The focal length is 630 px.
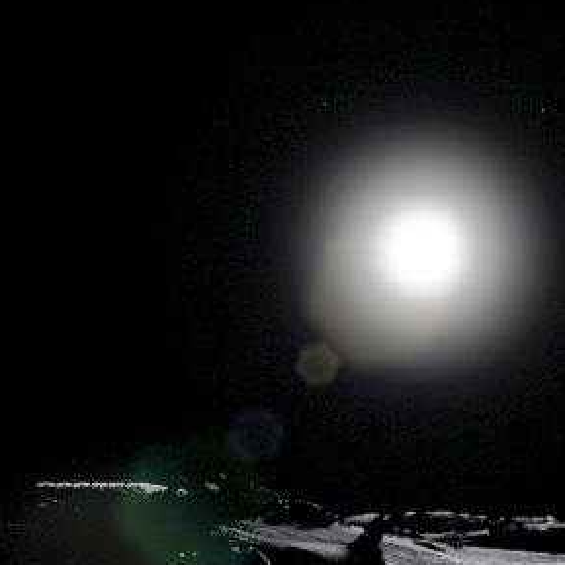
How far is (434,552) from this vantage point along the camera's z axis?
66.4ft

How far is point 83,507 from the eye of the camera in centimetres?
1778

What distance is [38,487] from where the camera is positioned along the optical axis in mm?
20410

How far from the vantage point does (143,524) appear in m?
16.2

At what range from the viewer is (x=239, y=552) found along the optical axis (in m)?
11.5

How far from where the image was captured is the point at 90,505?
18203 mm
